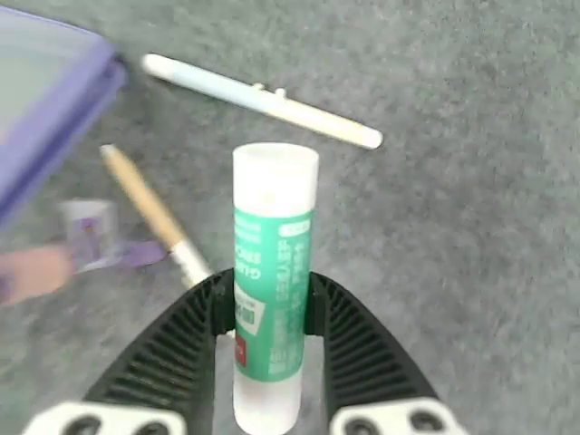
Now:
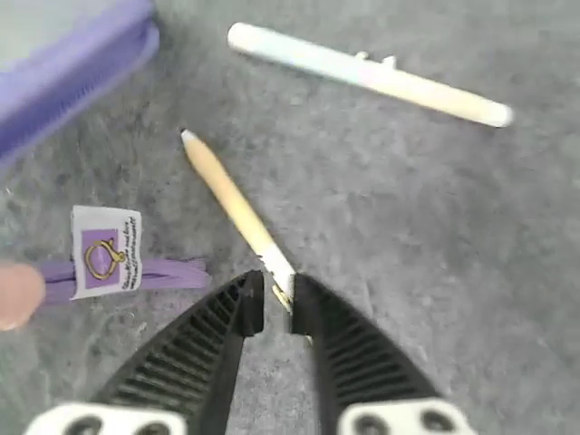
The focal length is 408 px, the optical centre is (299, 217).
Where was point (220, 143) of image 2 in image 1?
[138, 155]
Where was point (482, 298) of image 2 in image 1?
[357, 286]
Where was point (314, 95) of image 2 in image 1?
[220, 117]
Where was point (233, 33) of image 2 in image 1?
[147, 61]
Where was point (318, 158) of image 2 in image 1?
[223, 170]
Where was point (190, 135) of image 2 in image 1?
[110, 149]
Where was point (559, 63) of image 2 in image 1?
[425, 96]
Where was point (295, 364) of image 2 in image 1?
hidden
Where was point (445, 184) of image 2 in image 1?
[329, 193]
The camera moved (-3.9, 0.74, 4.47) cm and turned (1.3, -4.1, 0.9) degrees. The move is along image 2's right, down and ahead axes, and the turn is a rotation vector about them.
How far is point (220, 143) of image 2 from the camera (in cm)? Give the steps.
In image 1: (138, 155)
Lens distortion: small
With the camera's turn undone = (138, 155) rotated by (-1.3, 4.1, -0.9) degrees = (170, 168)
Parallax in x = 170 - 220 = -50 px
Pixels from centre = 170 - 299 = -129 px
Depth = (focal length × move right - pixels from centre × move ahead) / parallax = (408 × (-3.9) - (-129) × 4.47) / (-50) = (-1591.2 - (-576.63)) / (-50) = -1014.57 / (-50) = 20.3 cm
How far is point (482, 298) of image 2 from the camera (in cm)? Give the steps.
In image 1: (357, 286)
Lens distortion: small
With the camera's turn undone = (357, 286) rotated by (-1.3, 4.1, -0.9) degrees = (389, 295)
Parallax in x = 389 - 482 = -93 px
Pixels from centre = 389 - 299 = 90 px
Depth = (focal length × move right - pixels from centre × move ahead) / parallax = (408 × (-3.9) - 90 × 4.47) / (-93) = (-1591.2 - 402.3) / (-93) = -1993.5 / (-93) = 21.4 cm
